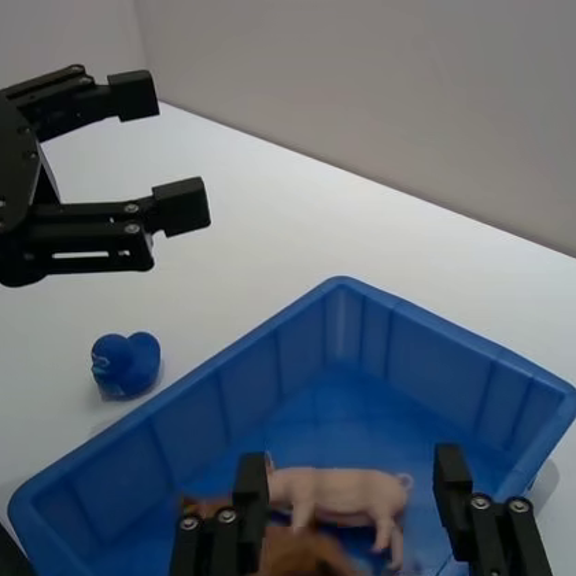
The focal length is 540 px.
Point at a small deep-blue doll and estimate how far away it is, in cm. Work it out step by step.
Pixel: (124, 364)
Endpoints: (93, 368), (161, 364)
Size in the image = √((161 - 93)² + (368 - 364)²) = 68 px
True size ≈ 4.6 cm
Distance = focal length · true size / size in the image = 540 · 4.6 / 68 = 36.5 cm
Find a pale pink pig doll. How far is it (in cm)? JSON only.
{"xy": [331, 494], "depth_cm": 29.1}
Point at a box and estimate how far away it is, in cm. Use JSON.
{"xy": [490, 398], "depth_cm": 33.1}
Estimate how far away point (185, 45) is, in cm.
75.3
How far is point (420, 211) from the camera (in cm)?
59.0
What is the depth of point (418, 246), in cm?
53.8
